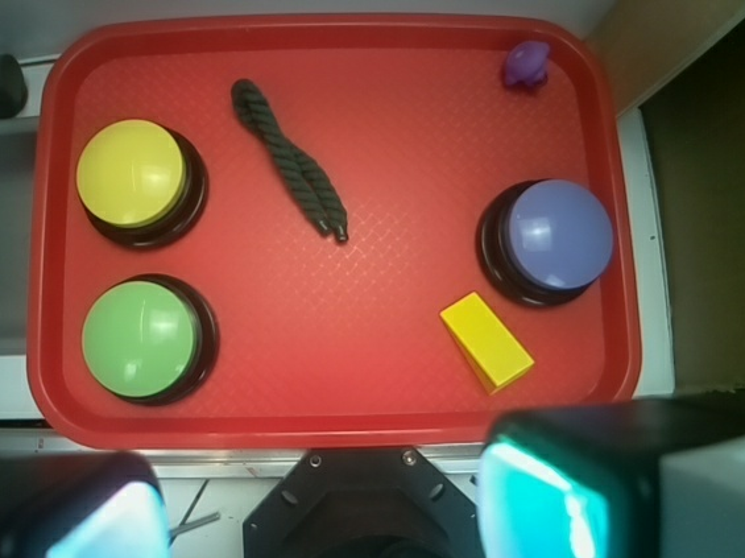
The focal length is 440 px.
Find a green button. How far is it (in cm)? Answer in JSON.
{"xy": [139, 342], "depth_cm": 25.8}
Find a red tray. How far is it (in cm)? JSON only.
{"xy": [340, 355], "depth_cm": 29.4}
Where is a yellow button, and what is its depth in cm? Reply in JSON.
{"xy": [129, 174], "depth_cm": 26.7}
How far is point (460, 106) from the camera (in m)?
0.31
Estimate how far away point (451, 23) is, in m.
0.30
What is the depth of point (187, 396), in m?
0.29
